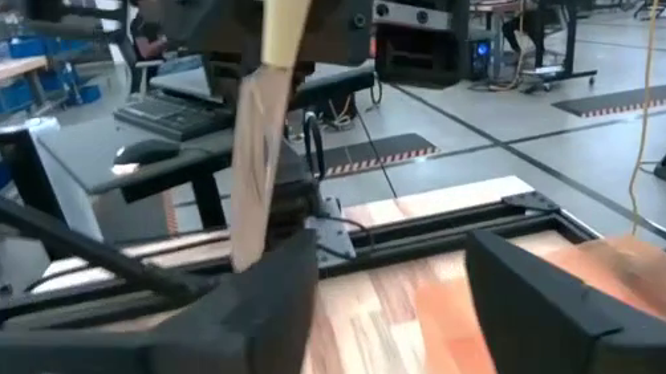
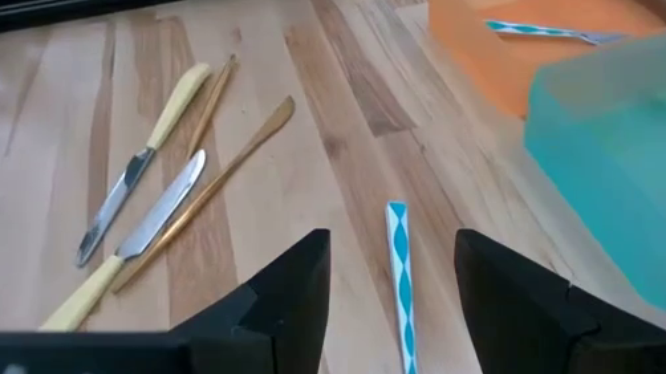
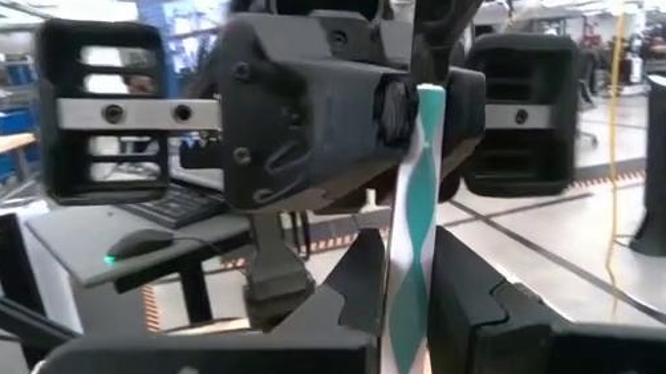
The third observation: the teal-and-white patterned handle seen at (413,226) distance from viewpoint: 0.09 meters
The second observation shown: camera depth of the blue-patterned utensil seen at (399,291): 0.28 meters
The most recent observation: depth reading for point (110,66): 0.14 meters
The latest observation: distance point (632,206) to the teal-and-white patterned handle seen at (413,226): 3.74 meters
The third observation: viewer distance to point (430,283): 0.08 meters
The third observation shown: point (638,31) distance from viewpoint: 4.70 meters
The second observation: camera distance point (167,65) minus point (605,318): 0.38 meters
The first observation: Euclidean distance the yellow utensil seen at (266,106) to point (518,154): 2.98 meters
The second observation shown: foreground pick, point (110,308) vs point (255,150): point (110,308)
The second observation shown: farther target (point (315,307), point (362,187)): point (362,187)
